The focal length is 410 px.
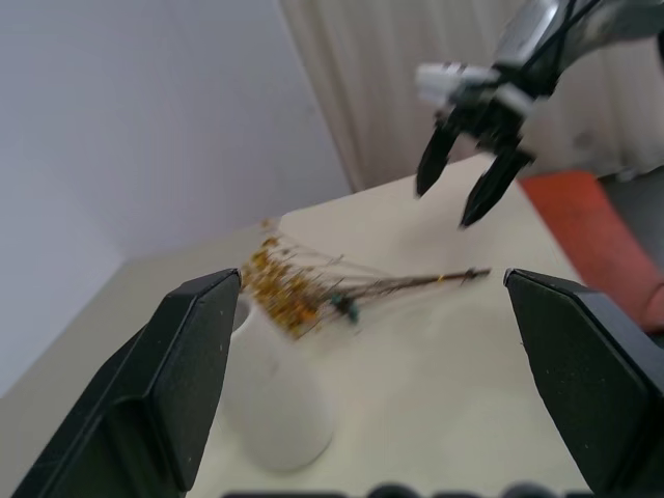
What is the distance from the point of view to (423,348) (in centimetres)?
39.7

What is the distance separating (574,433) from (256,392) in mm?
253

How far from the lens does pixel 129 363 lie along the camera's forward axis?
0.07m

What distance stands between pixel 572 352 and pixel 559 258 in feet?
1.29

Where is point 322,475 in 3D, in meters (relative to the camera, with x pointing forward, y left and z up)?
(0.330, 0.007, -0.183)

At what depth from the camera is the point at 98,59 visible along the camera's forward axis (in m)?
0.91

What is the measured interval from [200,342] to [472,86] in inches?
14.70

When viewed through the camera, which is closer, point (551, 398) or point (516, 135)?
point (551, 398)

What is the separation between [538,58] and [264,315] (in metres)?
0.32

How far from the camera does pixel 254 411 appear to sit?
12.08 inches

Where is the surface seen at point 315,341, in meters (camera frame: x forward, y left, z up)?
(0.466, 0.017, -0.103)

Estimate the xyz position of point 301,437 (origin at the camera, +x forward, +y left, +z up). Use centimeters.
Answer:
(32.5, 2.4, -14.9)

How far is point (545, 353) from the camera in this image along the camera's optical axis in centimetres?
8.7

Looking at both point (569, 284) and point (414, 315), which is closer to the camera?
point (569, 284)

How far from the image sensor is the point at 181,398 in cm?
6.8

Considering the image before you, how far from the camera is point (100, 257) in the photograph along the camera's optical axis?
816mm

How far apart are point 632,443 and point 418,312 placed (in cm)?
38.3

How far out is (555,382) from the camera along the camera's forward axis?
8.3cm

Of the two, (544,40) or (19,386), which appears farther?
(19,386)

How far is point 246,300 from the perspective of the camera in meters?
0.32

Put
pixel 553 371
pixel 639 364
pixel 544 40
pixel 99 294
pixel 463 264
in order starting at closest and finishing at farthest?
pixel 639 364
pixel 553 371
pixel 544 40
pixel 463 264
pixel 99 294

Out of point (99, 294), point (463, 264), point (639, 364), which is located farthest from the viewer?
point (99, 294)

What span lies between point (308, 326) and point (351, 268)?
10.9 cm
